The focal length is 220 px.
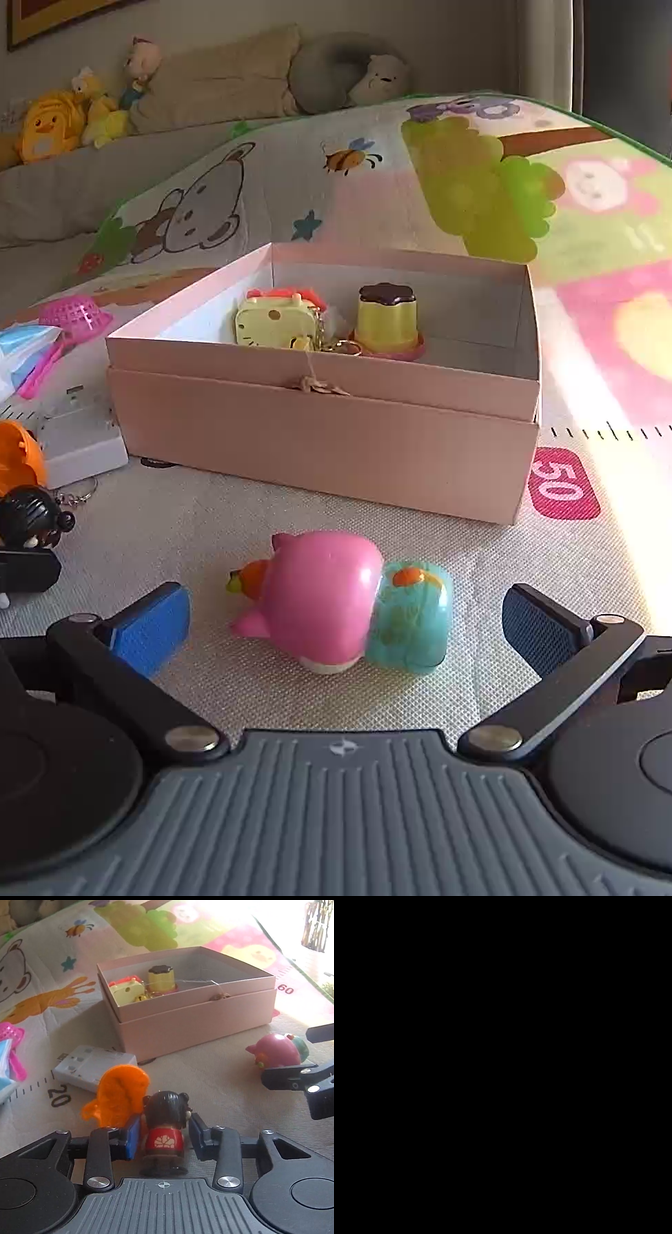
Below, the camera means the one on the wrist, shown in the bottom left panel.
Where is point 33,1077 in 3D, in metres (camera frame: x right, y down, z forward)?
(-0.156, 0.012, 0.226)

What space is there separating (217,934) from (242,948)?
78mm

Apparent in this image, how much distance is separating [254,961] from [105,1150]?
472 mm

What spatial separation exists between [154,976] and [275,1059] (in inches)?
9.08

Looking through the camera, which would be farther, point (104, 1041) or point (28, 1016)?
point (28, 1016)

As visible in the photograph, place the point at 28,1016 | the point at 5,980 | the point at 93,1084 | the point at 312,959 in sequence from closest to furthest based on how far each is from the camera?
the point at 93,1084
the point at 28,1016
the point at 5,980
the point at 312,959

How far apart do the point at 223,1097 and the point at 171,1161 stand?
0.09 metres

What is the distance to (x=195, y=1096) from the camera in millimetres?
194

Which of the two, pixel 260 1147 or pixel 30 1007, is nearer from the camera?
pixel 260 1147

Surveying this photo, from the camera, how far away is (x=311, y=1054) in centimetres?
22.2

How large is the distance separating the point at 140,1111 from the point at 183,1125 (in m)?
0.03

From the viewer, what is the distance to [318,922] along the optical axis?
113.6 centimetres

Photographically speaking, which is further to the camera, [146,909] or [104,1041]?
[146,909]

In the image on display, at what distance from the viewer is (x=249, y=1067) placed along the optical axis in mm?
216

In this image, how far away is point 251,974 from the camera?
271mm

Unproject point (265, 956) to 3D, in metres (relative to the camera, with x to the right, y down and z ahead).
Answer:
(0.221, -0.247, 0.416)

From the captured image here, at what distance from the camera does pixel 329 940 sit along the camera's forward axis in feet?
3.92

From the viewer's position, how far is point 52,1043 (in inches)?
10.82

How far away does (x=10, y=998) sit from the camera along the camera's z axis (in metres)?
0.50

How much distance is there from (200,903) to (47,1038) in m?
0.54

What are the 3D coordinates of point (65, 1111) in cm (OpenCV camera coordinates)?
(-9.5, 4.2, 18.8)

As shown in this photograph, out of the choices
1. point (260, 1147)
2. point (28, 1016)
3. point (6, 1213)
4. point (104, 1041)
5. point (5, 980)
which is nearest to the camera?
point (6, 1213)

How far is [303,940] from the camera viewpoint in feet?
4.45
